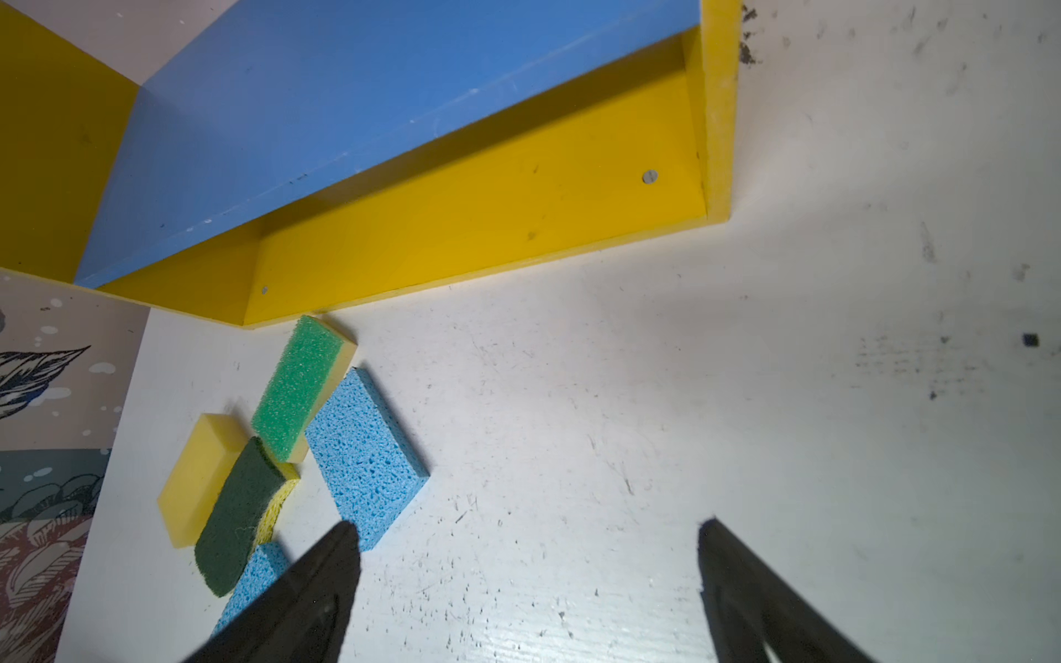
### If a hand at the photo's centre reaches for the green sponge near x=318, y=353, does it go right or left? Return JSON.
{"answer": "left"}

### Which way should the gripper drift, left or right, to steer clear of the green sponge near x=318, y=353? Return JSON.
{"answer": "right"}

